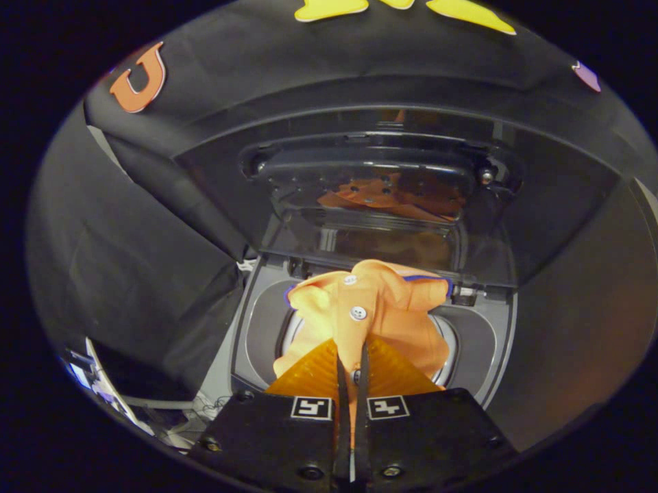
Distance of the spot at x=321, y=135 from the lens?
11.6 centimetres
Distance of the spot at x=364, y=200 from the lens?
15.3 centimetres
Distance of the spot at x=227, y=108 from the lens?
38.2 centimetres
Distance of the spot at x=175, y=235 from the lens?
77.4 centimetres
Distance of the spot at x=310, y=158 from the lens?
13.3 centimetres
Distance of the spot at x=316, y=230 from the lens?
21.1 centimetres
